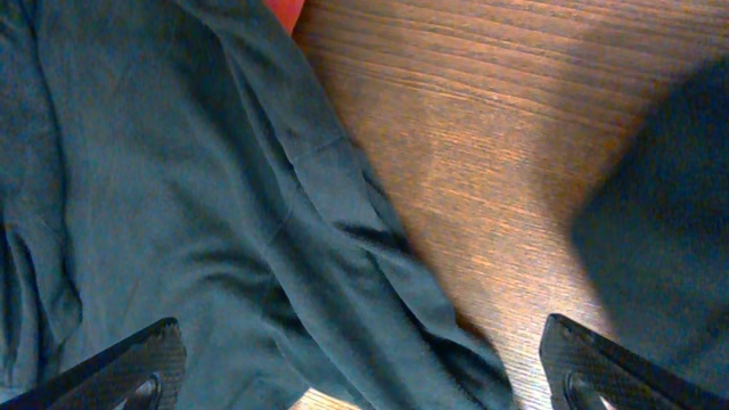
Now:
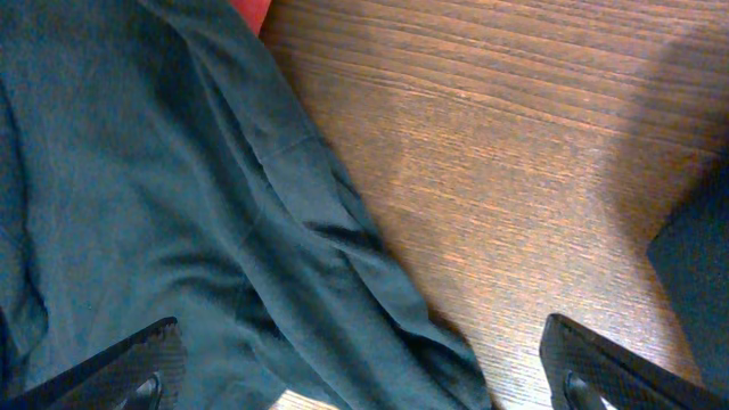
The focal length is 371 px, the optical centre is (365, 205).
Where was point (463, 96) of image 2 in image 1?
[495, 98]
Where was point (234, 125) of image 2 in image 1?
[266, 125]
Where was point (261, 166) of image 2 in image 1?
[292, 166]
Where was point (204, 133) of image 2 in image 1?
[236, 133]
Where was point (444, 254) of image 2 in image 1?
[472, 257]
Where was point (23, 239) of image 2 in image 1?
[62, 233]
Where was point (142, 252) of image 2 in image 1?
[174, 248]
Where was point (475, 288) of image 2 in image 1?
[503, 293]
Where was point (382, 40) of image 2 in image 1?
[413, 41]
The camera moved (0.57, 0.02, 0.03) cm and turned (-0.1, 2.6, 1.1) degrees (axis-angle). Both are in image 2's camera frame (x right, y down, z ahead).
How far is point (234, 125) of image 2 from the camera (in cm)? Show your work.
Match in image 1: (266, 125)
Lens distortion: small
Corrected for the turn = (266, 125) rotated by (0.1, -2.6, -1.1) degrees = (246, 125)
Parallax in x = 246 - 234 = 12 px
Pixels from centre = 246 - 365 = -119 px
Depth = (focal length * move right - pixels from centre * move ahead) / parallax = (371 * 0.57 - (-119) * 0.03) / 12 = (211.47 - (-3.57)) / 12 = 215.04 / 12 = 17.9 cm
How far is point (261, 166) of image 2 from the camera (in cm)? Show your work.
Match in image 1: (292, 166)
Lens distortion: small
Corrected for the turn = (292, 166) rotated by (0.1, -2.6, -1.1) degrees = (274, 167)
Parallax in x = 274 - 261 = 13 px
Pixels from centre = 274 - 365 = -91 px
Depth = (focal length * move right - pixels from centre * move ahead) / parallax = (371 * 0.57 - (-91) * 0.03) / 13 = (211.47 - (-2.73)) / 13 = 214.2 / 13 = 16.5 cm
